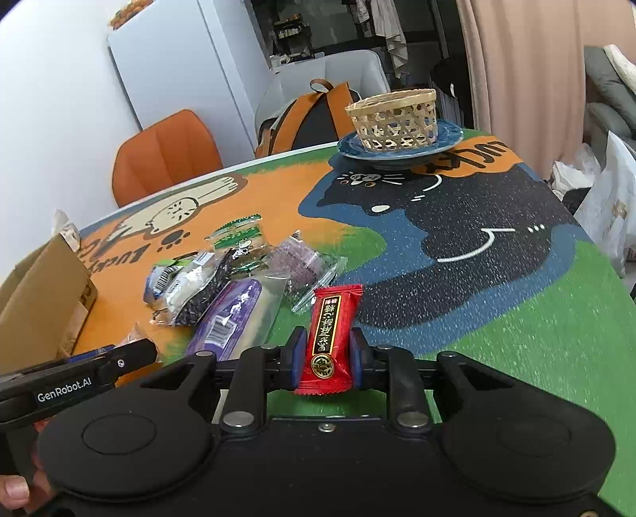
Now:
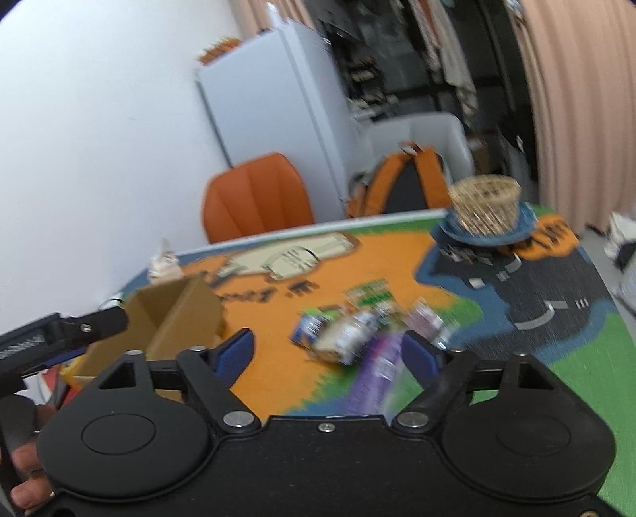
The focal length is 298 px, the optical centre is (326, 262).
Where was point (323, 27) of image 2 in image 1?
out of view
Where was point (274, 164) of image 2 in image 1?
[183, 121]
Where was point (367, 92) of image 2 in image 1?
[293, 49]
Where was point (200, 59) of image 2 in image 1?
[111, 23]
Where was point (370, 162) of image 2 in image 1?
[282, 108]
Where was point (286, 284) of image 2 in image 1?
[160, 238]
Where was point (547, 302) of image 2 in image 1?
[484, 229]
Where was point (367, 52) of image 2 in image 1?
[294, 9]
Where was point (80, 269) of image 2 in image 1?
out of view
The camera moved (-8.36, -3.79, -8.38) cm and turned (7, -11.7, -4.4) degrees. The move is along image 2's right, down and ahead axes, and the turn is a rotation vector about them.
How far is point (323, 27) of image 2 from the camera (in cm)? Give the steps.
Match in image 1: out of view, so can't triangulate
Depth ≈ 152.1 cm
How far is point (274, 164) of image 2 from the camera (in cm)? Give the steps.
Match in image 1: (183, 121)
Lens distortion: too large to triangulate
Depth ≈ 117.2 cm
